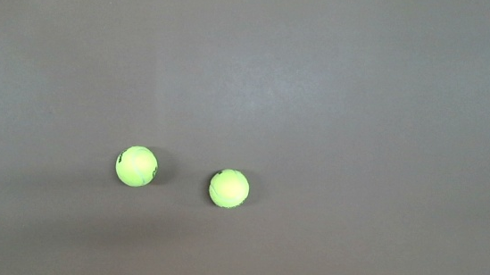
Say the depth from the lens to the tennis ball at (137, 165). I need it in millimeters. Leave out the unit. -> 548
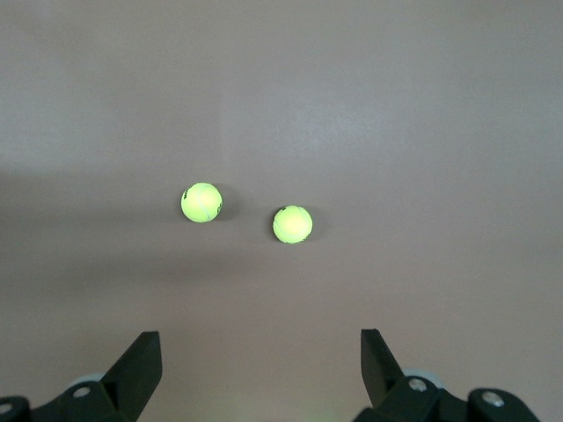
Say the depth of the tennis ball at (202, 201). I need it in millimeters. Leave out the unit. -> 548
